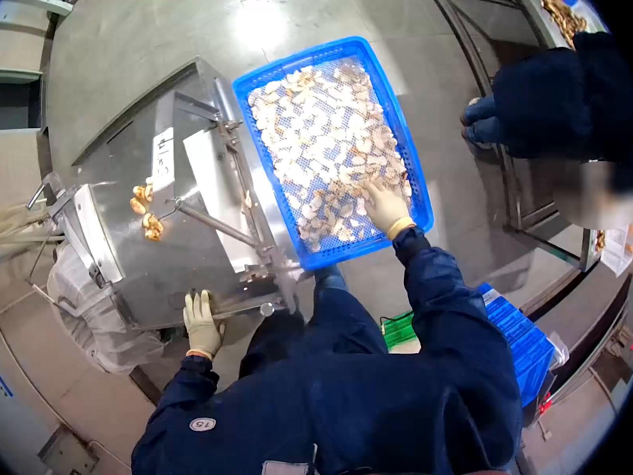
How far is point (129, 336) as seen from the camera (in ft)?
2.55

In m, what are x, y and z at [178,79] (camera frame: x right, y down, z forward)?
(-0.297, -0.350, 0.388)

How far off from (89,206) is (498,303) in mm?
1835

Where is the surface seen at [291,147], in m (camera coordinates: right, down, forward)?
(-0.069, -0.260, 0.665)

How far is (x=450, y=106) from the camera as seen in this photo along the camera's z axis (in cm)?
108.8

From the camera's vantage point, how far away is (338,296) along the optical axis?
0.76 m

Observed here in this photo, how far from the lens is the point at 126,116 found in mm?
407

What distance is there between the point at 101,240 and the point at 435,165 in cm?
149.9

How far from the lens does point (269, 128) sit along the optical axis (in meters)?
0.65

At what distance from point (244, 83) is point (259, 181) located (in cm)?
32.0

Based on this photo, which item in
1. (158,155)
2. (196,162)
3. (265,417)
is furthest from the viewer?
(196,162)

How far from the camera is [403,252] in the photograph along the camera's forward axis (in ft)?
1.51

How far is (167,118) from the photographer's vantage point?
23.8 centimetres

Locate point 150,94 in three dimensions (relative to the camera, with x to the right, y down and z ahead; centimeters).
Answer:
(-38.2, -33.7, 40.1)

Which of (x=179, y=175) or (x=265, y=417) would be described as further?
(x=179, y=175)

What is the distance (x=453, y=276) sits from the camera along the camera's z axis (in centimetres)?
37.1

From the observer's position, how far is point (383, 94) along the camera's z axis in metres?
0.57

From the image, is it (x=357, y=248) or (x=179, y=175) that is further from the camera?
(x=357, y=248)

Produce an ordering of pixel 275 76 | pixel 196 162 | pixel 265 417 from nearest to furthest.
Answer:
pixel 265 417 → pixel 196 162 → pixel 275 76

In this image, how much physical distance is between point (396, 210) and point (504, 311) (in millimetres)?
1072

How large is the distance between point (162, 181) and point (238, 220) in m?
0.25

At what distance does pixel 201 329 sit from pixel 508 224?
5.600 ft

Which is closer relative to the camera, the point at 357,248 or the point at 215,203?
the point at 215,203
